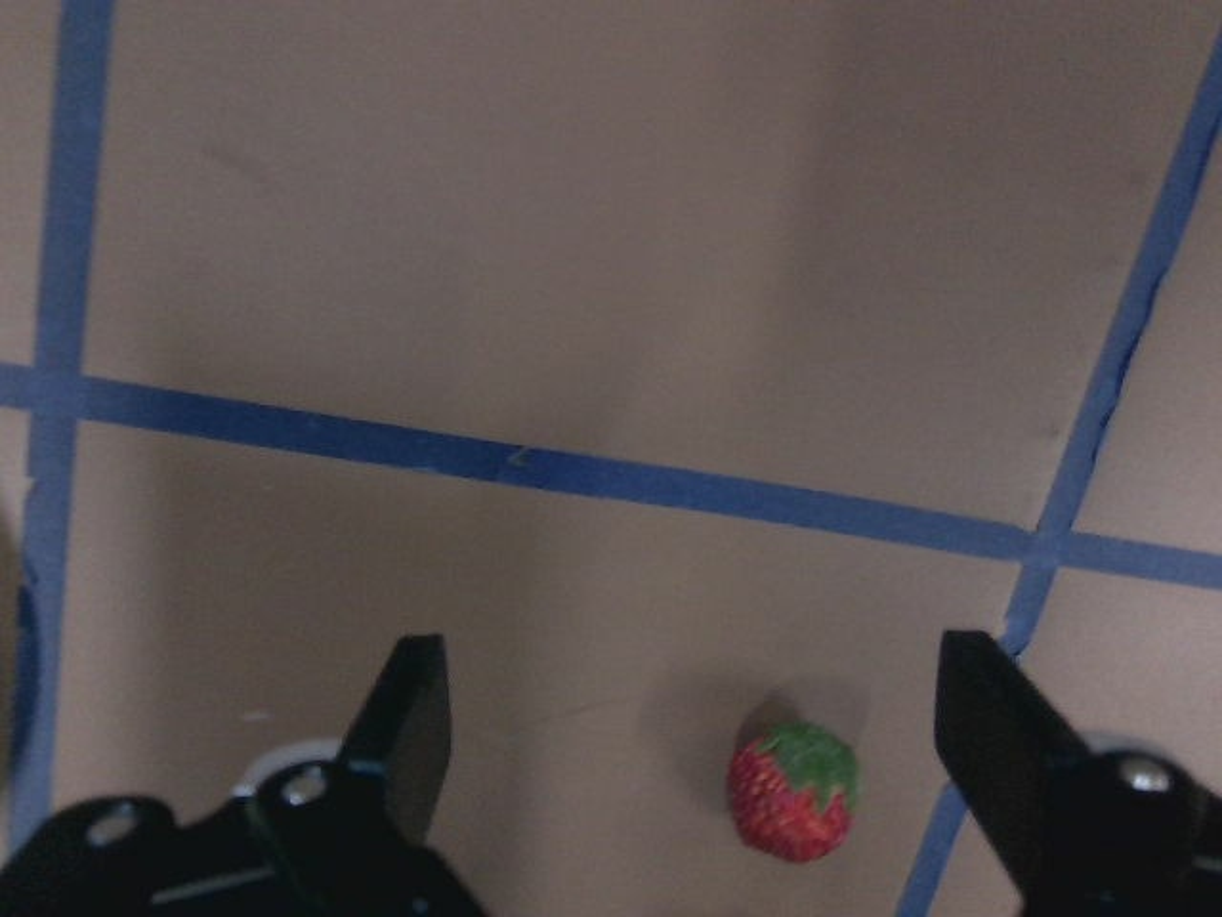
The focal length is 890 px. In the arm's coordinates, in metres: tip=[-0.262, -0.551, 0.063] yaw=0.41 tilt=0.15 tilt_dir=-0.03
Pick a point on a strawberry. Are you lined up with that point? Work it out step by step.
Strawberry: at (791, 784)
Spot straight below the gripper: (645, 551)
Offset right in the image: about 0.030 m
Offset up in the image: about -0.050 m
Image right, in the arm's axes = (cos(yaw), sin(yaw)) = (cos(0.41), sin(0.41)) = (0.917, 0.399)
Image up, in the arm's axes = (-sin(yaw), cos(yaw)) = (-0.399, 0.917)
Move = offset right * image right + offset up * image up = 0.030 * (0.917, 0.399) + (-0.050) * (-0.399, 0.917) = (0.047, -0.034) m
Goal = tip + move = (-0.262, -0.551) + (0.047, -0.034) = (-0.215, -0.585) m
Length of the move = sqrt(0.047^2 + (-0.034)^2) = 0.058 m
Lined up (within 0.02 m)? 0.058 >= 0.02, so no
